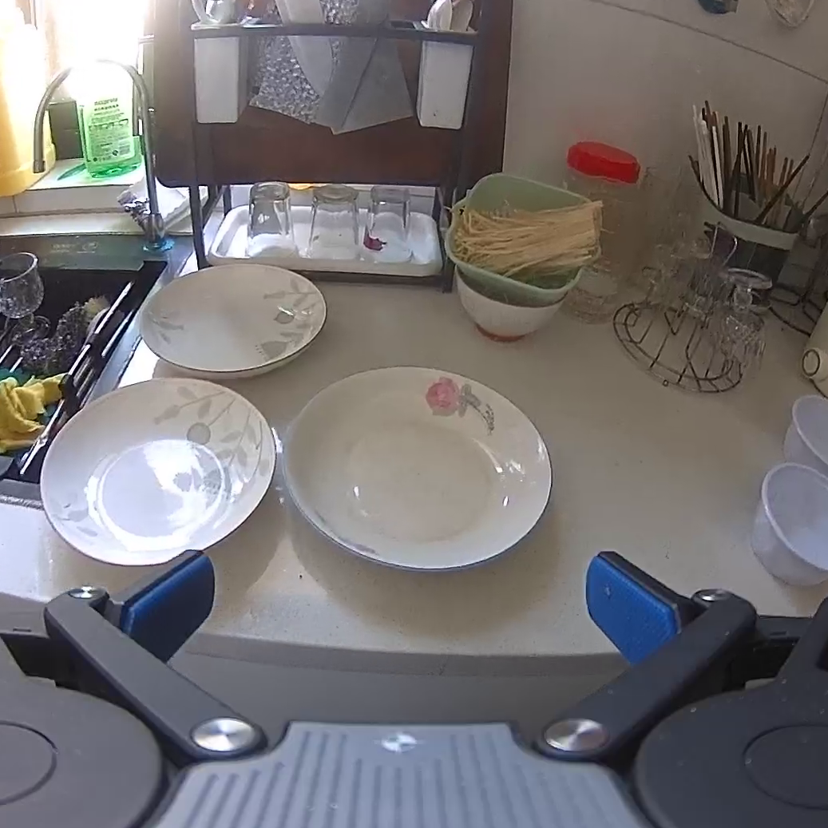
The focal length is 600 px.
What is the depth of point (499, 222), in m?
0.575
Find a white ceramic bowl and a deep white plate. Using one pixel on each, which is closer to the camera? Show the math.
White ceramic bowl: at (822, 423), depth: about 54.7 cm
Deep white plate: at (413, 466), depth: about 48.4 cm
Depths: 48.4 < 54.7
Closer: deep white plate
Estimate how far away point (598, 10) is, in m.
0.579
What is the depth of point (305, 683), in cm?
39.8
